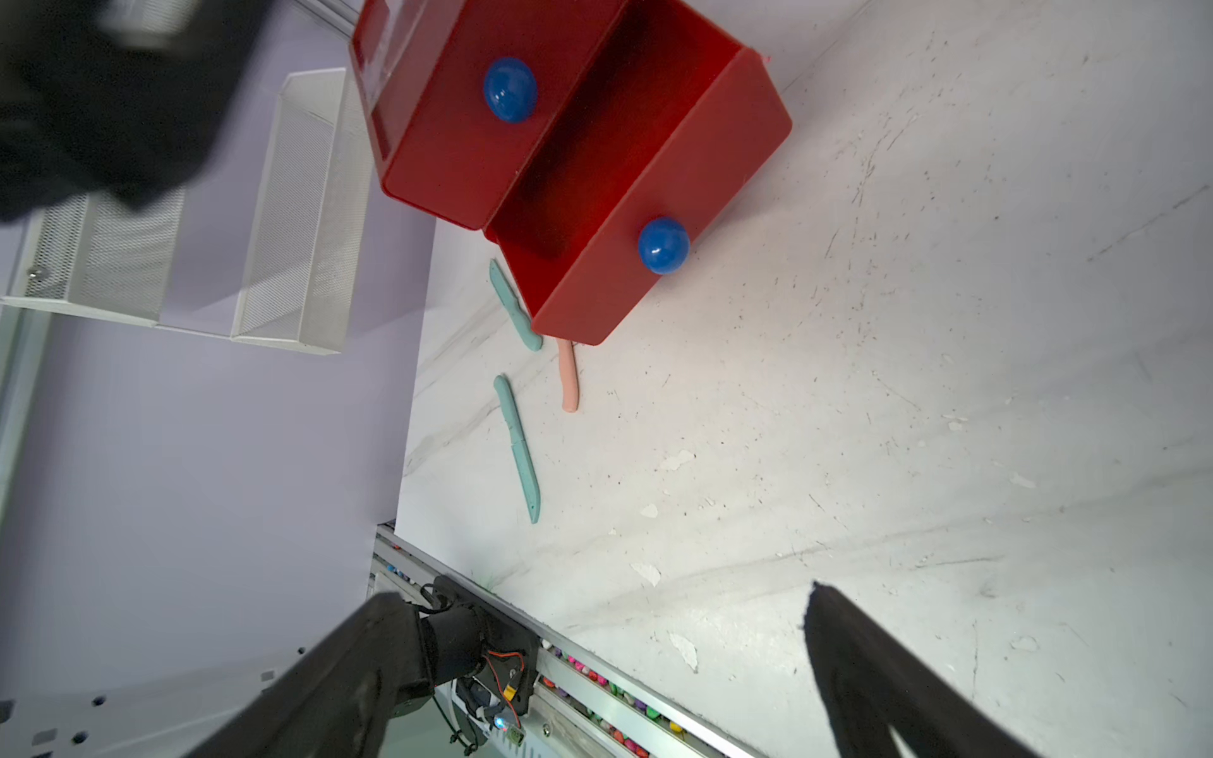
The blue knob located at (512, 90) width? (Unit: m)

0.031

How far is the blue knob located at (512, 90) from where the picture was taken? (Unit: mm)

241

